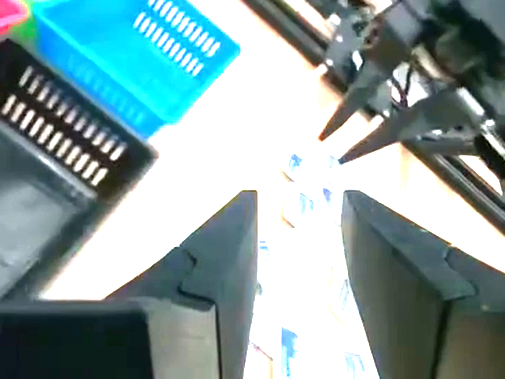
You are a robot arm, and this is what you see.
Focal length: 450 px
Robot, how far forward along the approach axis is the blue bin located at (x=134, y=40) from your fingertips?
It's 31.4 cm.
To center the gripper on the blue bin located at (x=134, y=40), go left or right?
From what I can see, left.
